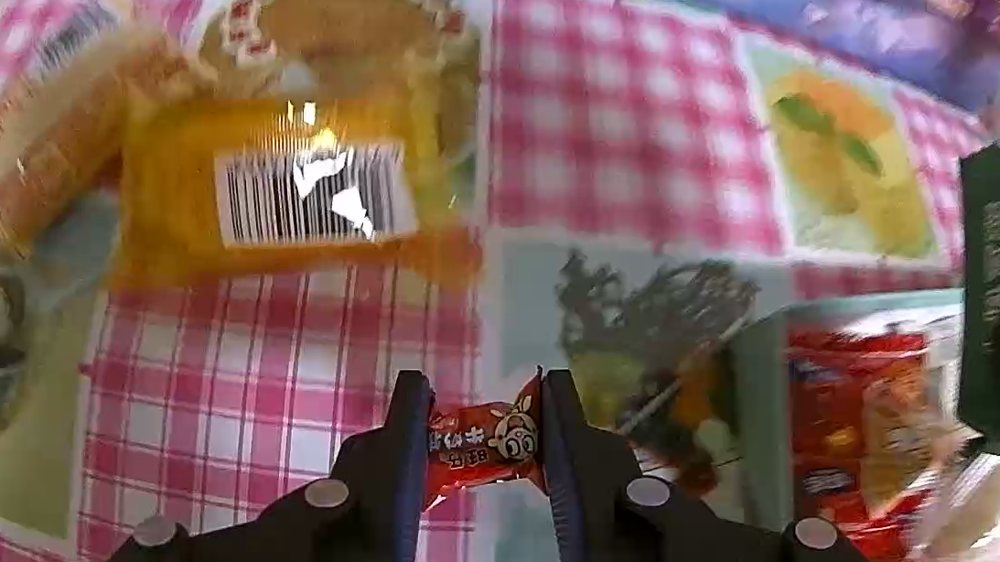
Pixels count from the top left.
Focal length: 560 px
compared to the pale orange packet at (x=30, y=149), the barcode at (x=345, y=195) is more to the right in this shot.
To reach the patterned cloth at (x=619, y=108), the pale orange packet would have to move horizontally in the image, toward the right.
Along the image's vertical axis, the barcode is displaced from the patterned cloth at (x=619, y=108) in this direction: down.
the depth move for the barcode to reach the patterned cloth at (x=619, y=108), relative to the camera, is farther
toward the pale orange packet, the camera-relative depth direction for the patterned cloth at (x=619, y=108): closer
